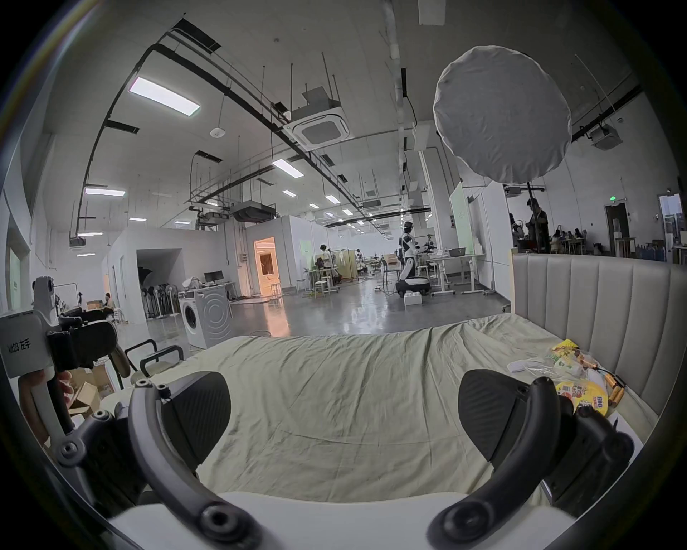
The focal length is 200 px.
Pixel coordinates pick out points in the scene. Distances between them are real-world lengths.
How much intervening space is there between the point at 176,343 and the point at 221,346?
2.565 meters

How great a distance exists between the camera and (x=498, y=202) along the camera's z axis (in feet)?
7.051

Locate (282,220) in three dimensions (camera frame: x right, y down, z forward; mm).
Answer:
(-2391, -2118, 7472)

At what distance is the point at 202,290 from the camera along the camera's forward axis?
2.309 metres

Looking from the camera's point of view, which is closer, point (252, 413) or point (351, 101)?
point (252, 413)

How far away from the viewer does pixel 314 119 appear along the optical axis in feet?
8.570

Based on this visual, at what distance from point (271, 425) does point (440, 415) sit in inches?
18.71

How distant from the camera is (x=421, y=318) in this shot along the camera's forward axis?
2690 millimetres

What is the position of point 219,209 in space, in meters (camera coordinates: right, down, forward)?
(-4.774, -2.503, 6.591)

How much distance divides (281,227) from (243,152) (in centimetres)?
320.1

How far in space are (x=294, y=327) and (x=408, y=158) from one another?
6739 mm

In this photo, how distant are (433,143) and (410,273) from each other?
4513mm

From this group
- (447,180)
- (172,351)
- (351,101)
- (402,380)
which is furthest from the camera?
(447,180)

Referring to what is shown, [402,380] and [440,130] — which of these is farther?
[440,130]

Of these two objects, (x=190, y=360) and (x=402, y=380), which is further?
(x=190, y=360)

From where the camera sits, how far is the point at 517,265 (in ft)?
2.793

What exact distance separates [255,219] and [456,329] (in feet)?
25.340

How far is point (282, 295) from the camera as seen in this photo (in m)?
7.021

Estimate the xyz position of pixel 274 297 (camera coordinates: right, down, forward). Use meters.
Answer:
(-2.390, 0.779, 6.698)

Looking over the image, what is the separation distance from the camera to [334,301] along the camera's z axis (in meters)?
5.005

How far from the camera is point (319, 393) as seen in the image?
0.626 m

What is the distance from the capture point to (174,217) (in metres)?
6.611

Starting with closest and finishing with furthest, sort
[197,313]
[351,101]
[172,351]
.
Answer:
[172,351]
[197,313]
[351,101]
